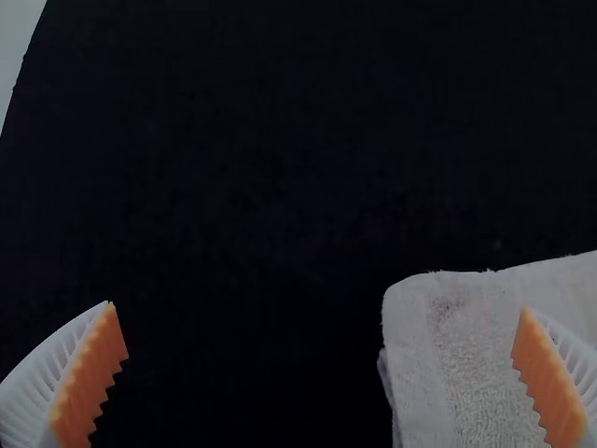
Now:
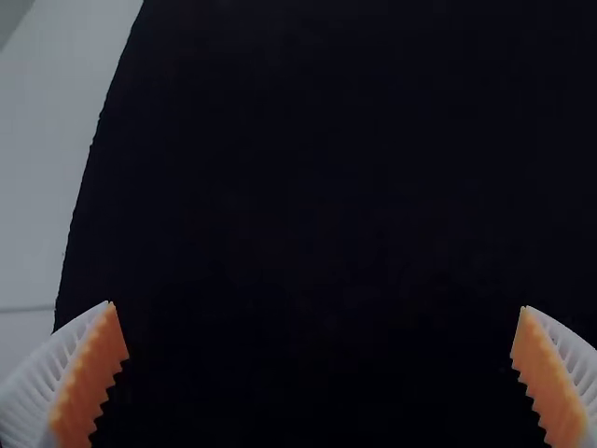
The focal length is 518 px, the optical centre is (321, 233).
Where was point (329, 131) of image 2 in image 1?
[247, 51]
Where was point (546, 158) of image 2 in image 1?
[478, 72]
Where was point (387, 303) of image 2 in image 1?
[308, 222]
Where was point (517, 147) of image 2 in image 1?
[447, 62]
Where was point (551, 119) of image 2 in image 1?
[484, 36]
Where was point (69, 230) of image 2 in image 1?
out of view
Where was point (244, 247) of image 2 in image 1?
[158, 172]
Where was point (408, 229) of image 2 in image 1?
[328, 144]
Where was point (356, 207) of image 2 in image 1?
[274, 124]
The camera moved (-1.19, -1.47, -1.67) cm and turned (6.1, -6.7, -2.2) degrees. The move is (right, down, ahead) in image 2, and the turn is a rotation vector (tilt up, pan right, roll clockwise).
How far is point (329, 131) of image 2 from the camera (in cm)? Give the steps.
Match in image 1: (247, 51)
Lens distortion: too large to triangulate
Depth ≈ 33.4 cm
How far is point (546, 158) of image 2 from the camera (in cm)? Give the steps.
Match in image 1: (478, 72)
Lens distortion: too large to triangulate
Depth ≈ 30.0 cm
